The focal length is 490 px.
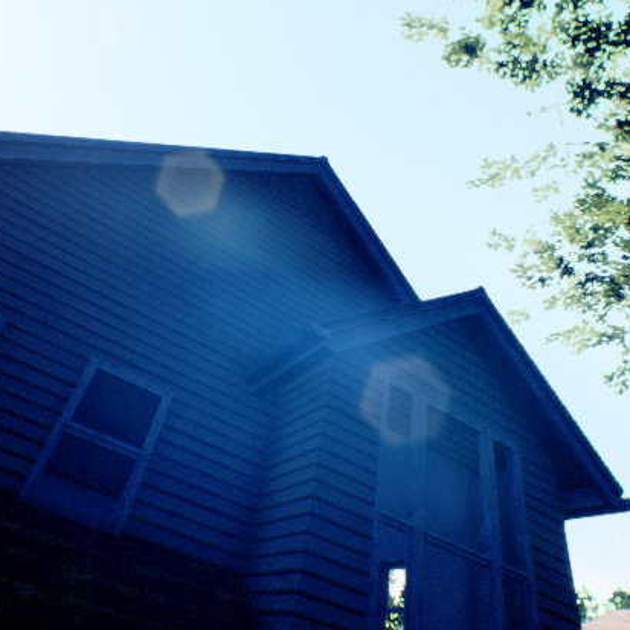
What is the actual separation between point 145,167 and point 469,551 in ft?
20.9

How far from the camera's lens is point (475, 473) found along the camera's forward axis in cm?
904

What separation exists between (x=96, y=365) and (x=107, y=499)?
1043 cm

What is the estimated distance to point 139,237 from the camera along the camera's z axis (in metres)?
6.49

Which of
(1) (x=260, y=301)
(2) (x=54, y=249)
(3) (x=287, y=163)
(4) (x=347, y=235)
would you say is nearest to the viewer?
(2) (x=54, y=249)

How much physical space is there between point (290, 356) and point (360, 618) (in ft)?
8.44

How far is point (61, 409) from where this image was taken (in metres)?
5.06

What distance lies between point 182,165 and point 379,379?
4134 mm

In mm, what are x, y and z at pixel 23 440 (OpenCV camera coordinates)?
(-2883, 1224, 4751)

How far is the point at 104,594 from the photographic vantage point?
4112 millimetres

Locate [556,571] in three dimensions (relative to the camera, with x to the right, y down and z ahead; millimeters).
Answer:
(3054, 3237, 6758)

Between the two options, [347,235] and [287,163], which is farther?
[347,235]

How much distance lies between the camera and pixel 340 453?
5.53 metres

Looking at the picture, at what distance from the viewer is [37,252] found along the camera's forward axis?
5.57 meters

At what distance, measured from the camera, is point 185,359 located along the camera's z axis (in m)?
6.15

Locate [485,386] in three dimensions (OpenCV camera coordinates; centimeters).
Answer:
(254, 104, 764)

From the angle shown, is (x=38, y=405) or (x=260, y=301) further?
(x=260, y=301)

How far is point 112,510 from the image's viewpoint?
46.0 feet

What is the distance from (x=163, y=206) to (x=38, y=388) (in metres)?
3.14

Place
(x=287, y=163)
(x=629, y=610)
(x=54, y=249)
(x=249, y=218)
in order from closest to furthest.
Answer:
(x=54, y=249) → (x=249, y=218) → (x=287, y=163) → (x=629, y=610)

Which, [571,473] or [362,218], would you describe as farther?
[362,218]

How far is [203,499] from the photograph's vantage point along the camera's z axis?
5.58 m

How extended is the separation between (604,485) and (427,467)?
141 inches
